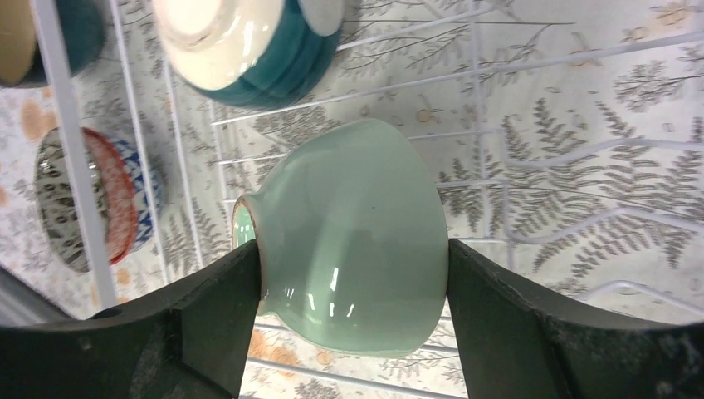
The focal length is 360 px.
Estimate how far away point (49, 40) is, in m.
0.19
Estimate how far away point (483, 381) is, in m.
0.10
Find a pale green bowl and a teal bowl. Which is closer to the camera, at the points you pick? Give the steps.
Pale green bowl: at (343, 215), depth ≈ 13.0 cm
Teal bowl: at (289, 51), depth ≈ 18.9 cm
Compare the depths: 13.0 < 18.9
Answer: pale green bowl
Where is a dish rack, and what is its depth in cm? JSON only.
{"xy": [69, 116], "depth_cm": 19.8}
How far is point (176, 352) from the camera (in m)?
0.08
